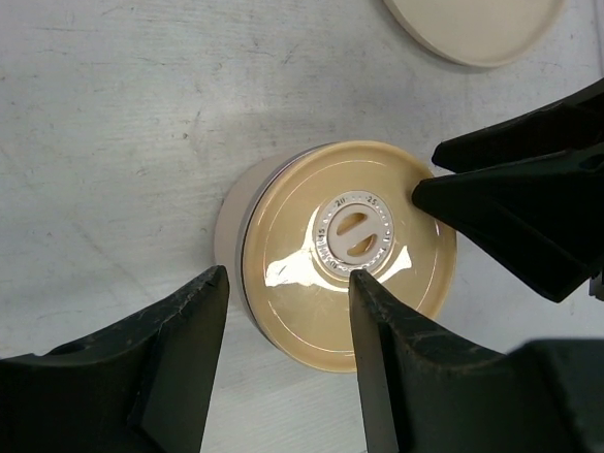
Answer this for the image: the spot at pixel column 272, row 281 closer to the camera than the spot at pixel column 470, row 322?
Yep.
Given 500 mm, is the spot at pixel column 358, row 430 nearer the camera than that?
Yep.
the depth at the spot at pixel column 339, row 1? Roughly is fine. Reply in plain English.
Looks like 262 mm.
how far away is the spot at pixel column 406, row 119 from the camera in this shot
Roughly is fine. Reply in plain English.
Roughly 294 mm from the viewpoint.
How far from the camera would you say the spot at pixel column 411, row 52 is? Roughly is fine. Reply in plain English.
The depth is 289 mm.
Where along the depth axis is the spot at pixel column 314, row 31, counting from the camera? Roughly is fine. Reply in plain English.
The camera is 257 mm from the spot at pixel column 314, row 31.
